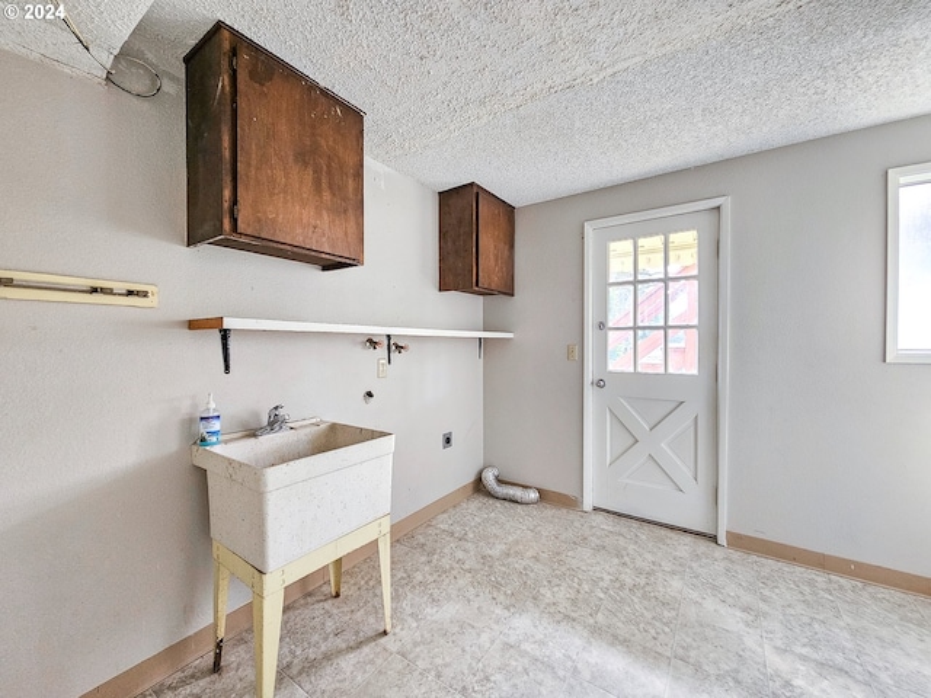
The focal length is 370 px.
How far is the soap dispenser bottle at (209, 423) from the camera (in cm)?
141.5
